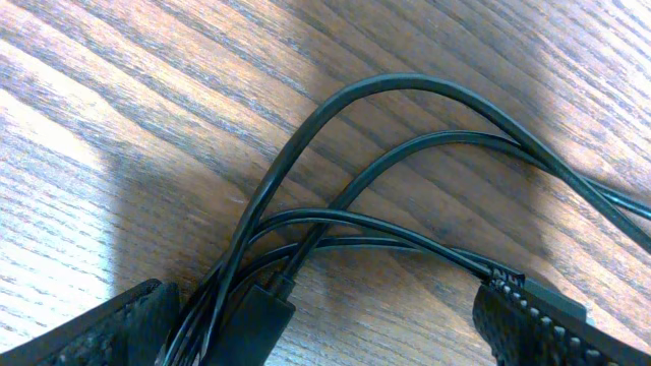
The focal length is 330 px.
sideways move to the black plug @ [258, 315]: Left: 1.9 cm
